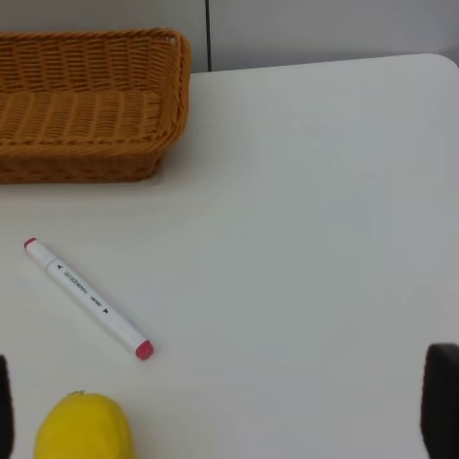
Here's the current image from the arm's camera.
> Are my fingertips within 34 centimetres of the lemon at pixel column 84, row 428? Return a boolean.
True
